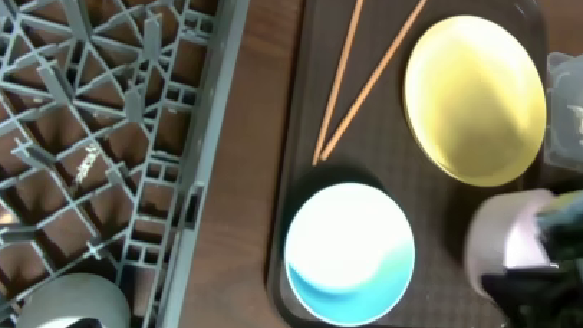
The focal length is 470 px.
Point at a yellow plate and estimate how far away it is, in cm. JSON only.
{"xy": [474, 104], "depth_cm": 52.0}
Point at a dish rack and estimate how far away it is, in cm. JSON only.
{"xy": [53, 23], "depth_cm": 36.6}
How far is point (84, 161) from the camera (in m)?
0.373
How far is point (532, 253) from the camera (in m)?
0.390
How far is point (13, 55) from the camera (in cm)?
35.7
